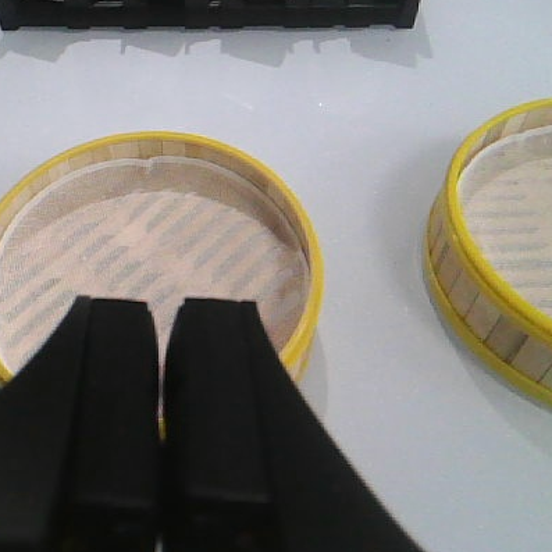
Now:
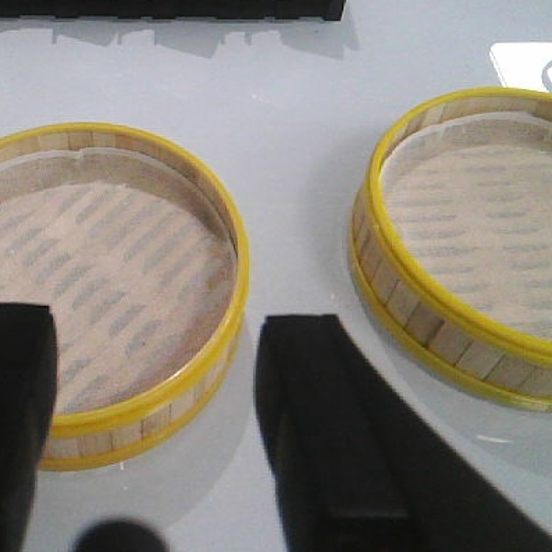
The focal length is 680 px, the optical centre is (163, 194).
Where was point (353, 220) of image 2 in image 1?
[429, 231]
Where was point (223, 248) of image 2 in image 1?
[294, 257]
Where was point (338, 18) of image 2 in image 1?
[410, 26]
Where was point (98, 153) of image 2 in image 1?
[167, 162]
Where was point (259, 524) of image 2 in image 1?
hidden
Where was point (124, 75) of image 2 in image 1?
[192, 85]
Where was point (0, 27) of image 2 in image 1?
[71, 38]
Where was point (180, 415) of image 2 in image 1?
hidden
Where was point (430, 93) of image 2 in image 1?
[508, 101]
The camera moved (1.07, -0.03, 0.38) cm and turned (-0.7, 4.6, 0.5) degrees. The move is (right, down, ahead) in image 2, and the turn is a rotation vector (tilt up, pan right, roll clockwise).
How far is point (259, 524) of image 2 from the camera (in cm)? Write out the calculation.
Same point in image 1: hidden, so can't triangulate
Depth ≈ 38.2 cm
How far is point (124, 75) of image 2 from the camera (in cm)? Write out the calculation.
Same point in image 1: (192, 85)
Lens distortion: small
Corrected for the turn = (192, 85) rotated by (0.7, -4.6, -0.5) degrees = (136, 76)
Shift in x = 136 − 124 = 12 px
Pixels from centre = 136 − 163 = -27 px
Depth = (focal length × move right − pixels from centre × move ahead) ÷ shift = (680 × 1.07 − (-27) × 0.38) ÷ 12 = (727.6 − (-10.26)) ÷ 12 = 737.86 ÷ 12 = 61.5 cm
